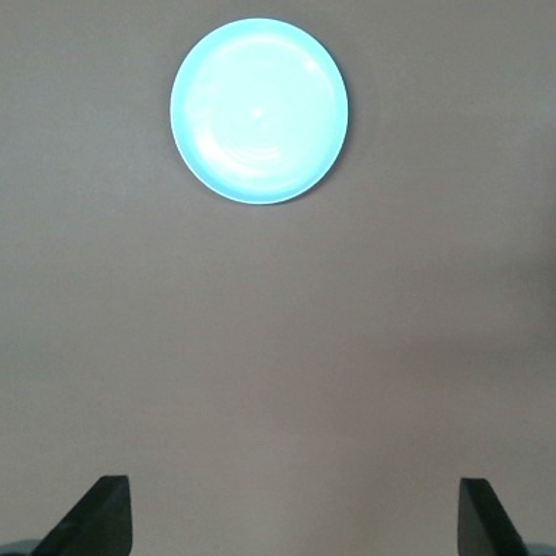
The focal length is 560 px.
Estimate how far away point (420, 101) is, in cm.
58.2
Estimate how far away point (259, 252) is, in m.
0.616
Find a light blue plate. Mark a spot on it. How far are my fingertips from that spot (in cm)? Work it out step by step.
Where the fingertips would meet: pixel (294, 509), depth: about 16.4 cm
Light blue plate: pixel (259, 92), depth: about 58.1 cm
Ahead = object depth - fingertip depth = 58.1 - 16.4 = 41.7 cm
Right of the fingertips: about -6.3 cm
Down from the fingertips: about -27.8 cm
Distance = sqrt(ahead^2 + right^2 + down^2) = sqrt(41.7^2 + (-6.3)^2 + (-27.8)^2) = 50.5 cm
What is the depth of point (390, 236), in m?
0.608
